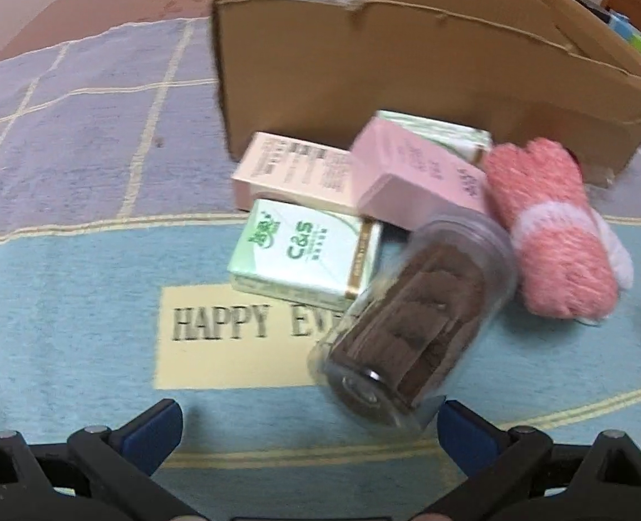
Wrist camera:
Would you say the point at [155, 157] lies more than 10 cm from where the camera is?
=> Yes
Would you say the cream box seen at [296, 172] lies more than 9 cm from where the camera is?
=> Yes
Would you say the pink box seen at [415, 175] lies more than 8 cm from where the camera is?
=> Yes
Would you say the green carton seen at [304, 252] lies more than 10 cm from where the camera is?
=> Yes
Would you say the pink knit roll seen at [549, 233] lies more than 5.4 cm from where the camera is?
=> Yes
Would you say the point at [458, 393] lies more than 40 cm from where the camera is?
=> No
